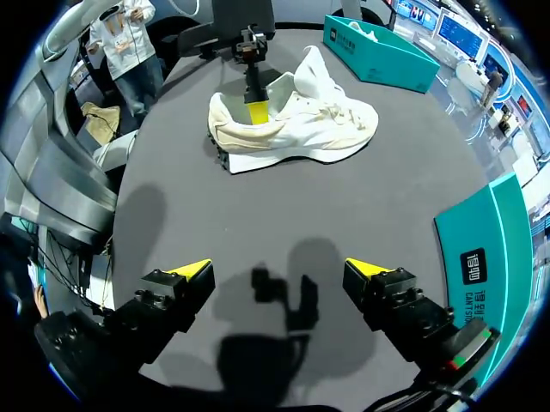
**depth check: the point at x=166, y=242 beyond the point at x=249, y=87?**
Yes.

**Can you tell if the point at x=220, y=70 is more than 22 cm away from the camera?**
Yes.

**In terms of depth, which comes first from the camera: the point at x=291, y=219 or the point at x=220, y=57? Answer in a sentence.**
Of the point at x=291, y=219 and the point at x=220, y=57, nearest the camera position is the point at x=291, y=219.

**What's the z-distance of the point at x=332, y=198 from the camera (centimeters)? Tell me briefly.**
The point at x=332, y=198 is at a depth of 26.6 cm.

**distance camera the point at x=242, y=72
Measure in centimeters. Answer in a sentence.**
The camera is separated from the point at x=242, y=72 by 42.4 cm.

